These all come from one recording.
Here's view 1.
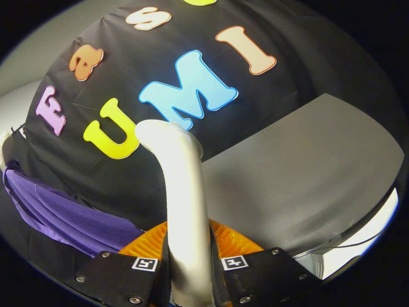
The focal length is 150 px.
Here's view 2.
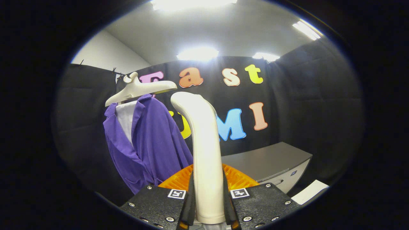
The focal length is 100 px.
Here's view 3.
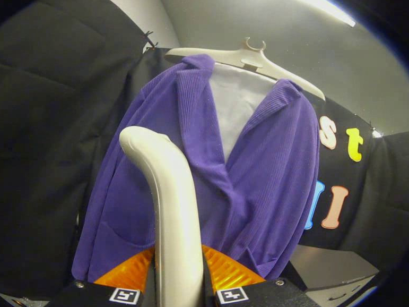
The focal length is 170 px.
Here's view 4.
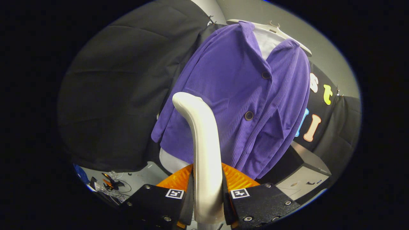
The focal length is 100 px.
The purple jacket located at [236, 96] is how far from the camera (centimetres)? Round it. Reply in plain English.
Looks like 24 centimeters.
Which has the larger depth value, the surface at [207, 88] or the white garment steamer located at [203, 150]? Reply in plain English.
The surface at [207, 88] lies farther out.
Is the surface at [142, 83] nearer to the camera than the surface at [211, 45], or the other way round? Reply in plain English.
Looks like the surface at [211, 45].
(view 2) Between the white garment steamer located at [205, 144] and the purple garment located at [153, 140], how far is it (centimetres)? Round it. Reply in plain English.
Best guess: 27 centimeters.
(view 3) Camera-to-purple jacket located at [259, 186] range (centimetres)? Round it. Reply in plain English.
Maybe 24 centimeters.
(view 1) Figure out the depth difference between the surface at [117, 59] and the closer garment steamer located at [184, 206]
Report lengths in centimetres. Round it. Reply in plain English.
Roughly 35 centimeters.
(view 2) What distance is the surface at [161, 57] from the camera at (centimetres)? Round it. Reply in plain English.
Close to 254 centimeters.
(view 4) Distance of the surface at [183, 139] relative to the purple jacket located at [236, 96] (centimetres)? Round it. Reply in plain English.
Straight line: 19 centimeters.
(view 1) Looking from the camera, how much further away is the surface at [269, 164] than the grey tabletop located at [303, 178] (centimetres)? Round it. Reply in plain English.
The surface at [269, 164] sits 7 centimeters further back.
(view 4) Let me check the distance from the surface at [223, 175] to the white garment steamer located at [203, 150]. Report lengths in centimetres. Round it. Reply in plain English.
They're about 4 centimeters apart.
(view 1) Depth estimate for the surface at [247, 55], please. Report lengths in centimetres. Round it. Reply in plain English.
Close to 50 centimeters.
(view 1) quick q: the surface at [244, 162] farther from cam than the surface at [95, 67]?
No
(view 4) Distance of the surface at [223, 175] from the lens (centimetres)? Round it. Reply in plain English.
The surface at [223, 175] sits about 10 centimeters away.
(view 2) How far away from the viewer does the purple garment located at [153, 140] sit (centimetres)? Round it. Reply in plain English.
About 31 centimeters from the camera.
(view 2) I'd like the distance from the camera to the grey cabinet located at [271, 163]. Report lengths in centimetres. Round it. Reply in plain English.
Close to 40 centimeters.
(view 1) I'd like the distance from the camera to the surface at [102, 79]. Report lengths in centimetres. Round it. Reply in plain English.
About 50 centimeters.
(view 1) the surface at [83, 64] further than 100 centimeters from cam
No
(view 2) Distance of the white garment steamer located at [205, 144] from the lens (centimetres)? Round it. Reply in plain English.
It's about 12 centimeters away.
